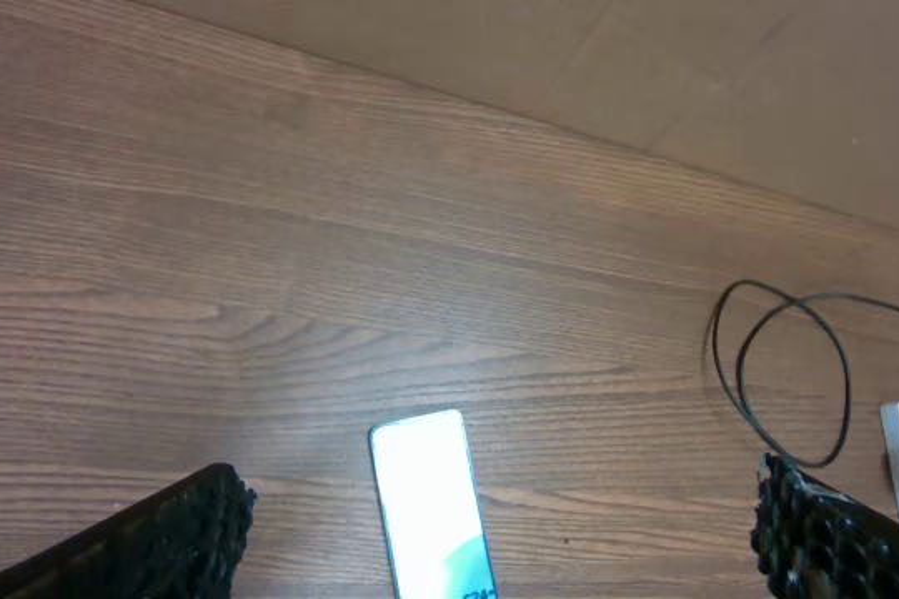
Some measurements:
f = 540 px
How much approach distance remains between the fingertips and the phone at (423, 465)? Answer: 257 mm
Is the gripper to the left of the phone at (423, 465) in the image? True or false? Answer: false
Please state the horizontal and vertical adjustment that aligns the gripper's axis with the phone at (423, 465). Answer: left by 66 mm, then down by 234 mm
